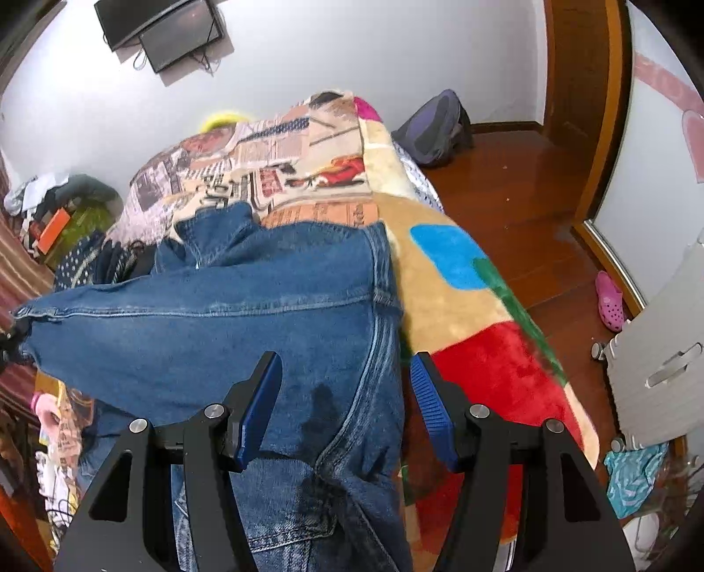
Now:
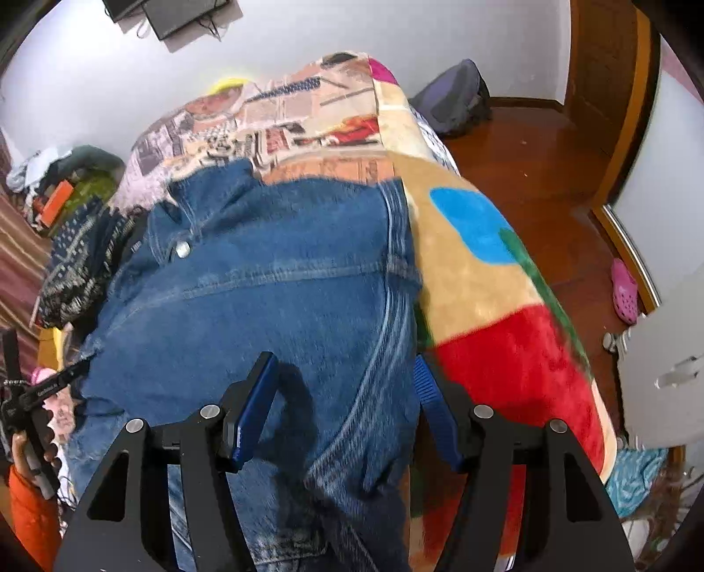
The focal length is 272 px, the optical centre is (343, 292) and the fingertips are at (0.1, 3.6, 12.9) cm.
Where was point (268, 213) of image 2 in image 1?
[269, 253]
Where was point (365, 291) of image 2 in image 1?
[357, 317]
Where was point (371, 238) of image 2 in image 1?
[359, 275]
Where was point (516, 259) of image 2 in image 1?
[487, 284]
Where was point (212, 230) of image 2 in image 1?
[219, 267]
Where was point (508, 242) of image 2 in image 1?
[481, 269]
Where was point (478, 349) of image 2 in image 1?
[452, 362]
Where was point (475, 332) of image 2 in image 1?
[450, 348]
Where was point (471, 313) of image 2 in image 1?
[446, 332]
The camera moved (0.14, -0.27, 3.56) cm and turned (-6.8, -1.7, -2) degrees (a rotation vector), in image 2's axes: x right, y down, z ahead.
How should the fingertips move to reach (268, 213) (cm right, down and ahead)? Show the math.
Same point in image 1: (269, 253)
Lens distortion: too large to triangulate
Depth ≈ 23.0 cm
Right of the camera ≈ -6.7 cm
Down from the camera ≈ -7.0 cm
Offset = (right, down, depth) - fingertips = (-6.7, -7.0, 23.0) - (0.1, 3.6, 12.9) = (-6.8, -10.6, 10.1) cm
Is that point where the fingertips would close? no
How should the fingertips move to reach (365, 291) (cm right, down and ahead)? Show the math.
Same point in image 1: (357, 317)
Lens distortion: small
With the camera's turn undone = (357, 317) rotated by (6.8, 1.7, 2) degrees = (365, 285)
Disparity in y = 285 - 291 = -6 px, too small to triangulate
Depth ≈ 14.5 cm
Right of the camera = (x - centre x) * depth / focal length = (365 - 343) * 14.5 / 272 = 1.2 cm
Down from the camera = (y - centre y) * depth / focal length = (291 - 292) * 14.5 / 272 = -0.1 cm
Offset = (right, down, depth) - fingertips = (1.2, -0.1, 14.5) - (0.1, 3.6, 12.9) = (1.1, -3.7, 1.6) cm
Is that point where the fingertips would close? no
